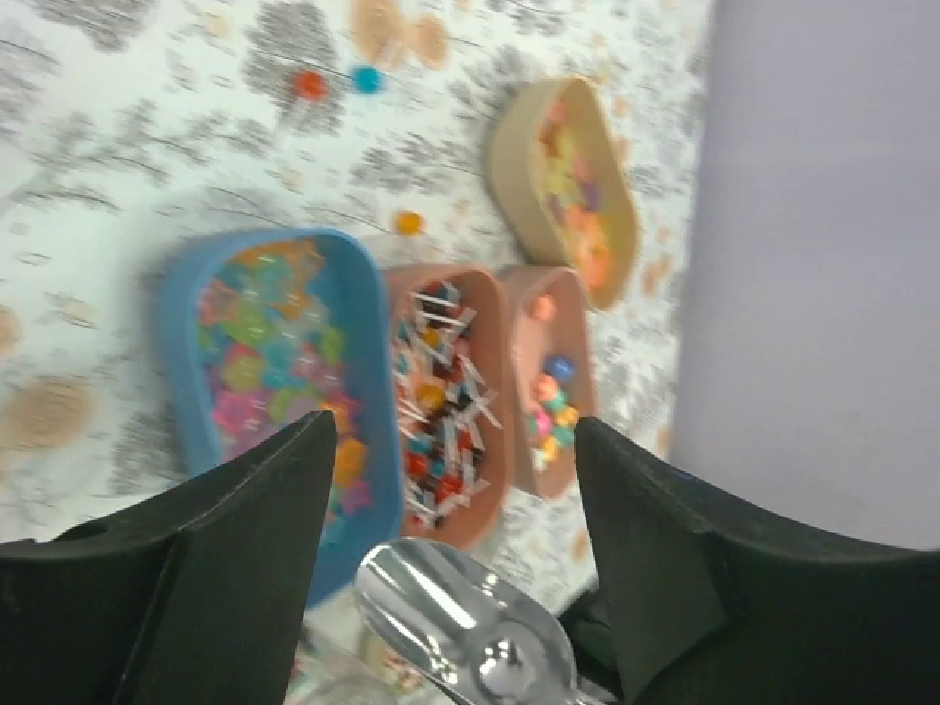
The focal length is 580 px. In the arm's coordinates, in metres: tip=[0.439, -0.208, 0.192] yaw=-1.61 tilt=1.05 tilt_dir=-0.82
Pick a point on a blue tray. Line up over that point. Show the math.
Blue tray: pixel (350, 287)
Spot straight below the gripper: (195, 356)
Offset right in the image ≈ 0.089 m
Offset up in the image ≈ 0.022 m
Image right, in the arm's axes = (cos(yaw), sin(yaw)) = (cos(-1.61), sin(-1.61)) = (-0.039, -0.999)
Image up, in the arm's axes = (-sin(yaw), cos(yaw)) = (0.999, -0.039)
Move = offset right * image right + offset up * image up = 0.089 * (-0.039, -0.999) + 0.022 * (0.999, -0.039) = (0.019, -0.090) m
Target = tip + move = (0.439, -0.208) + (0.019, -0.090) = (0.458, -0.298) m
Length of the move = sqrt(0.019^2 + (-0.090)^2) = 0.092 m
Already lined up (within 0.02 m)? 0.092 >= 0.02, so no
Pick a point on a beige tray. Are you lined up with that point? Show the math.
Beige tray: pixel (510, 176)
Spot straight below the gripper: (195, 356)
Offset right in the image ≈ 0.221 m
Offset up in the image ≈ 0.087 m
Image right, in the arm's axes = (cos(yaw), sin(yaw)) = (cos(-1.61), sin(-1.61)) = (-0.039, -0.999)
Image up, in the arm's axes = (-sin(yaw), cos(yaw)) = (0.999, -0.039)
Move = offset right * image right + offset up * image up = 0.221 * (-0.039, -0.999) + 0.087 * (0.999, -0.039) = (0.078, -0.224) m
Target = tip + move = (0.439, -0.208) + (0.078, -0.224) = (0.517, -0.432) m
Length of the move = sqrt(0.078^2 + (-0.224)^2) = 0.237 m
Lined up (within 0.02 m)? 0.237 >= 0.02, so no
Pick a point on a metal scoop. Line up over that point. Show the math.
Metal scoop: pixel (481, 639)
Spot straight below the gripper: (195, 356)
Offset right in the image ≈ 0.065 m
Offset up in the image ≈ -0.123 m
Image right, in the arm's axes = (cos(yaw), sin(yaw)) = (cos(-1.61), sin(-1.61)) = (-0.039, -0.999)
Image up, in the arm's axes = (-sin(yaw), cos(yaw)) = (0.999, -0.039)
Move = offset right * image right + offset up * image up = 0.065 * (-0.039, -0.999) + (-0.123) * (0.999, -0.039) = (-0.125, -0.060) m
Target = tip + move = (0.439, -0.208) + (-0.125, -0.060) = (0.314, -0.268) m
Length of the move = sqrt((-0.125)^2 + (-0.060)^2) = 0.139 m
Already lined up (within 0.02 m)? 0.139 >= 0.02, so no
